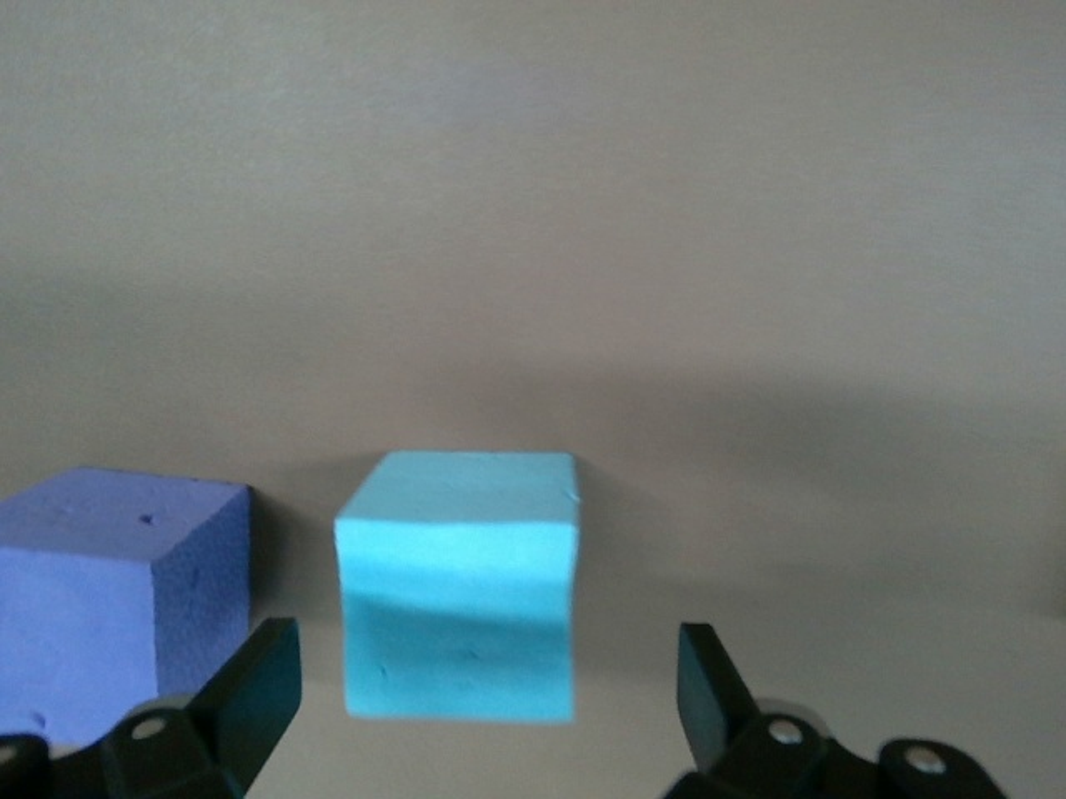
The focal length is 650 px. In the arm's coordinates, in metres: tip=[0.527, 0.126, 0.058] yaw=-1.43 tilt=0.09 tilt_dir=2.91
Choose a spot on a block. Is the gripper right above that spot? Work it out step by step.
Block: pixel (458, 581)
Going straight down, the gripper lands at: (496, 628)
Offset right in the image ≈ -0.009 m
Offset up in the image ≈ 0.013 m
Image right, in the arm's axes = (cos(yaw), sin(yaw)) = (cos(-1.43), sin(-1.43)) = (0.140, -0.990)
Image up, in the arm's axes = (-sin(yaw), cos(yaw)) = (0.990, 0.140)
Move = offset right * image right + offset up * image up = -0.009 * (0.140, -0.990) + 0.013 * (0.990, 0.140) = (0.012, 0.011) m
Goal = tip + move = (0.527, 0.126) + (0.012, 0.011) = (0.539, 0.137) m
Length of the move = sqrt(0.012^2 + 0.011^2) = 0.016 m
Lined up (within 0.02 m)? 0.016 < 0.02, so yes
